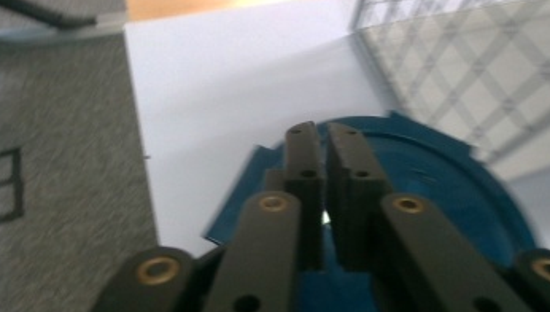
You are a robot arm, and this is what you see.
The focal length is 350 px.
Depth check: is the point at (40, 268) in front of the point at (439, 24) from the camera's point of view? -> no
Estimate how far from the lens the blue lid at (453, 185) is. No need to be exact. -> about 16 cm
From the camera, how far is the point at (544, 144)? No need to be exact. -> about 24 cm
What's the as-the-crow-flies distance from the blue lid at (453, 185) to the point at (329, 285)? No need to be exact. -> about 8 cm
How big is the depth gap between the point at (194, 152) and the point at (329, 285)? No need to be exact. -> about 10 cm
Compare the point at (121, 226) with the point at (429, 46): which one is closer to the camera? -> the point at (429, 46)
